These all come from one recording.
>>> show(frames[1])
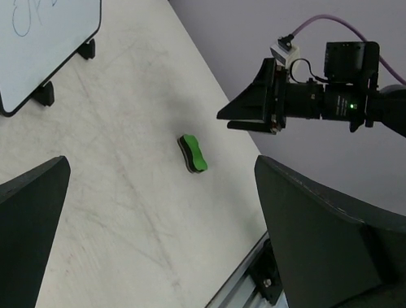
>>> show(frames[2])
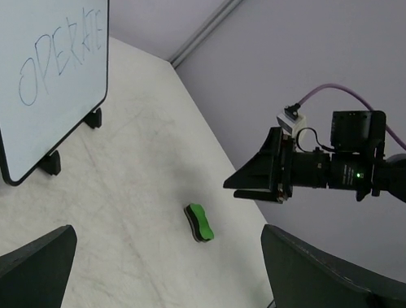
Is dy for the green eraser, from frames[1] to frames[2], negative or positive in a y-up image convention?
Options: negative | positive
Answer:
negative
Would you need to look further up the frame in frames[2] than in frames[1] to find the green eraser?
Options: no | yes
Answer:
no
